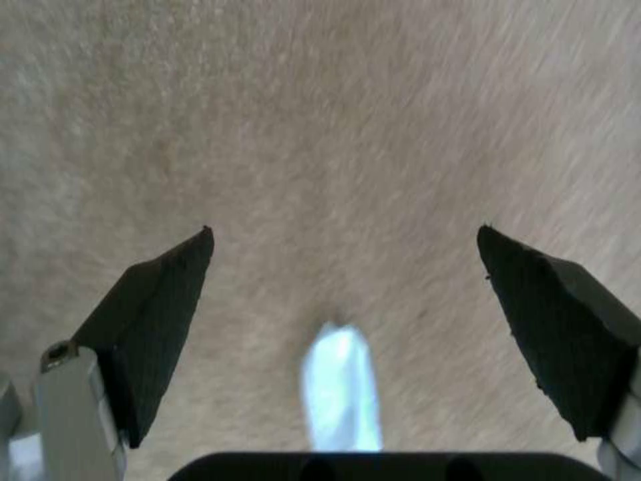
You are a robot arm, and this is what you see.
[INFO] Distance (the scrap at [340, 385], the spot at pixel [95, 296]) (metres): 0.21
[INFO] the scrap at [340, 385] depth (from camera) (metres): 0.26
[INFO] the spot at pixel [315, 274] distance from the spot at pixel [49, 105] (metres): 0.23
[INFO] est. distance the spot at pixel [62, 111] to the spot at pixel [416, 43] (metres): 0.28
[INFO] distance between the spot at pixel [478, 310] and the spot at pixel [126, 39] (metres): 0.34
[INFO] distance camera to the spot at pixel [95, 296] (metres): 0.26
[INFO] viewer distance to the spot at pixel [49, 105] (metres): 0.24
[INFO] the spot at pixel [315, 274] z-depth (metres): 0.28
